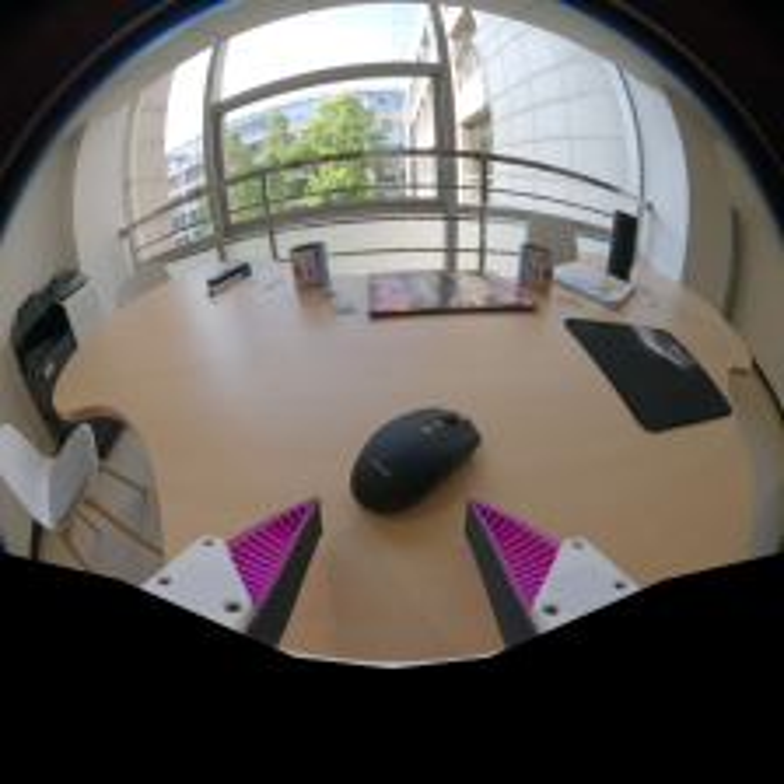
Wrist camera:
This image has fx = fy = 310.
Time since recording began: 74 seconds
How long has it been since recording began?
It has been 74 seconds since recording began.
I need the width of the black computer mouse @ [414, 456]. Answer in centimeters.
5.4
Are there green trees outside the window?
Yes, there are.
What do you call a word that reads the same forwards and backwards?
A word that reads the same in both directions is called a palindrome.
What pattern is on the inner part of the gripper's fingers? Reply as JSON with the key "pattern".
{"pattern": "ridged stripes"}
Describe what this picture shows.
A gripper with two magenta-lined fingers is held over a wooden table with a dark computer mouse, a black mat, two cups or cans and other small items, in front of a large window.
